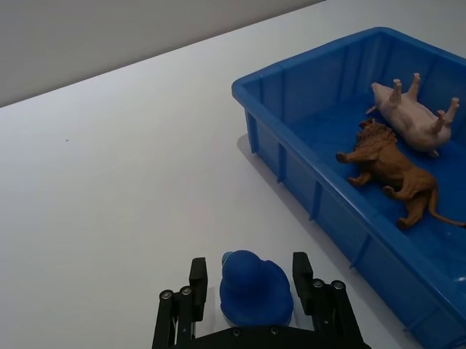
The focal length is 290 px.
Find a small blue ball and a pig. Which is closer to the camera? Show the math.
Small blue ball: pixel (255, 287), depth ≈ 15.9 cm
Pig: pixel (412, 117), depth ≈ 24.8 cm
Comparison: 15.9 < 24.8
Answer: small blue ball
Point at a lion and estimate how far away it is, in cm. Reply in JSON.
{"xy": [386, 163], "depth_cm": 22.3}
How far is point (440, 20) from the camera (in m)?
0.437
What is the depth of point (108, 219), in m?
0.249
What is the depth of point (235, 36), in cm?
46.4
